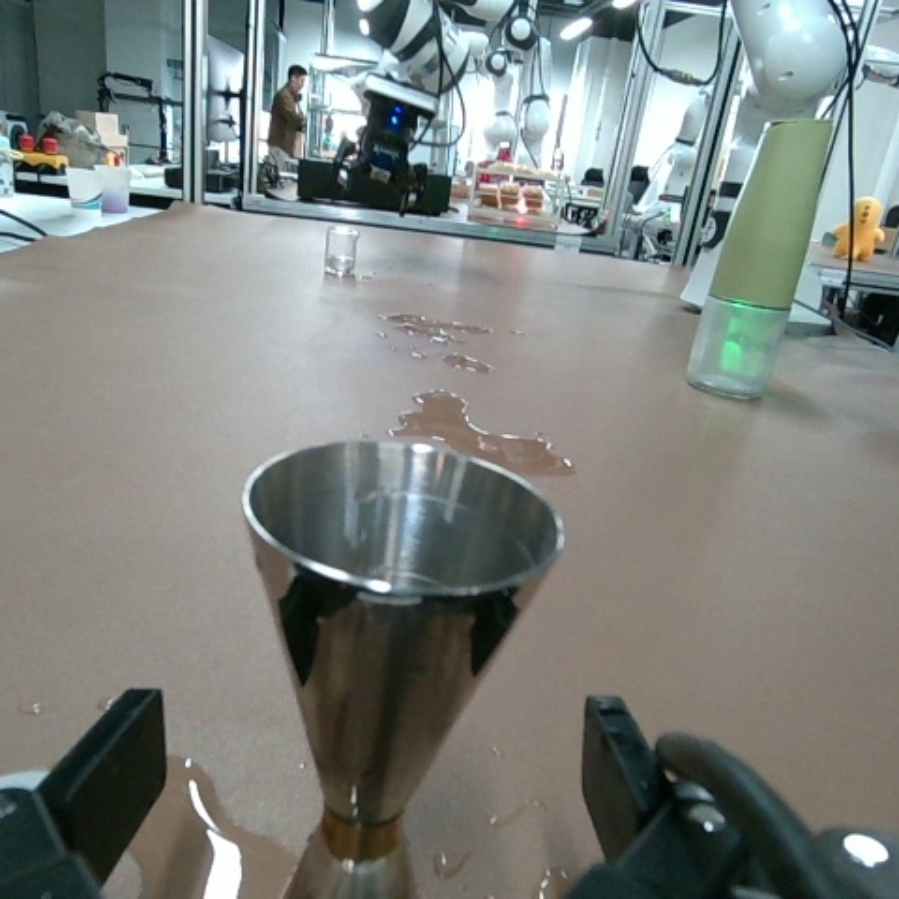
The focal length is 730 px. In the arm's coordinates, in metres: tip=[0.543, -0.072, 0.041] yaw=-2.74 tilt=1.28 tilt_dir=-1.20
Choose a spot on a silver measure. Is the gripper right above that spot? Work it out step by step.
Silver measure: pixel (399, 628)
Spot straight below the gripper: (360, 873)
Gap right in the picture ≈ 0.001 m
Gap up in the picture ≈ -0.053 m (measured parallel to the ground, though from here the point appears above the landing spot)
Picture right, in the arm's axes = (cos(yaw), sin(yaw)) = (cos(-2.74), sin(-2.74)) = (-0.920, -0.391)
Picture up, in the arm's axes = (-sin(yaw), cos(yaw)) = (0.391, -0.920)
Move = gap right * picture right + gap up * picture up = 0.001 * (-0.920, -0.391) + (-0.053) * (0.391, -0.920) = (-0.022, 0.048) m
Target = tip + move = (0.543, -0.072) + (-0.022, 0.048) = (0.521, -0.024) m
Distance to move = sqrt((-0.022)^2 + 0.048^2) = 0.053 m
Lined up (within 0.02 m)? 0.053 >= 0.02, so no
